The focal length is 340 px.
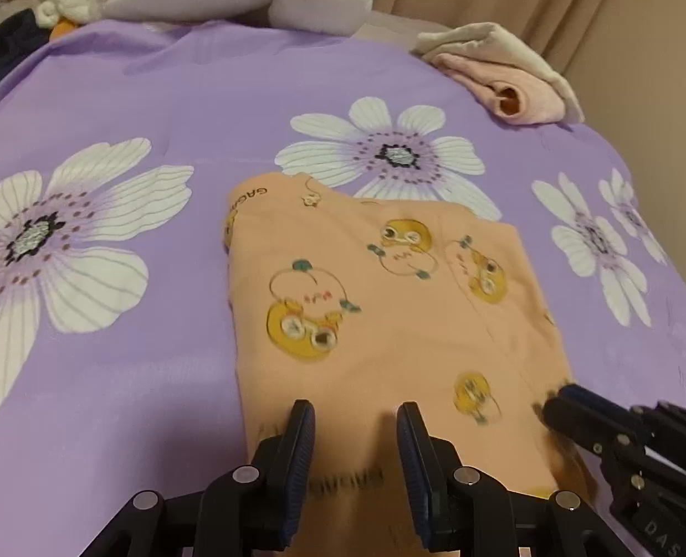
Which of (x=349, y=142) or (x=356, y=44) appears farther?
(x=356, y=44)

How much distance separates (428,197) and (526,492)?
0.251 m

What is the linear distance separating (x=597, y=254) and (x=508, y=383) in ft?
1.011

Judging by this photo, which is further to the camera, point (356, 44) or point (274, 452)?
point (356, 44)

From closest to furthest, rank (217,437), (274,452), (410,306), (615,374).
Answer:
(274,452) < (217,437) < (410,306) < (615,374)

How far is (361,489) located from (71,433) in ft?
0.435

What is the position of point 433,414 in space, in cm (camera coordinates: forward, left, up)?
(13.5, -3.9, -5.8)

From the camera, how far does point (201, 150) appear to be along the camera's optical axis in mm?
267

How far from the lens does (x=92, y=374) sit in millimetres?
129

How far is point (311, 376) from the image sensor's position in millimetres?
133

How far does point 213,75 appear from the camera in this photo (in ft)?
1.135

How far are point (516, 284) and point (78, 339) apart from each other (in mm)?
262

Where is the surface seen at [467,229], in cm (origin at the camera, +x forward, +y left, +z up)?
(22.4, -8.5, 3.5)

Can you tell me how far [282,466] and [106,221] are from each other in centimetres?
20.9

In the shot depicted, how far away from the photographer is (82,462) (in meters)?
0.101

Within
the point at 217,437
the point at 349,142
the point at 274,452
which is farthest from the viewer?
the point at 349,142

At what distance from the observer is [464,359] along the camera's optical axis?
0.523ft

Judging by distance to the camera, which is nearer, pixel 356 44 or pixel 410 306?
pixel 410 306

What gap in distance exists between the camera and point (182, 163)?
250 millimetres

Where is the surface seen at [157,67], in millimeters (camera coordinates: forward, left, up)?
(330, 236, 279)

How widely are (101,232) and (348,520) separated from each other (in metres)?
0.221

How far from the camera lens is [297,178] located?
0.211m

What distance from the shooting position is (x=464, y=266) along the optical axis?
207 mm
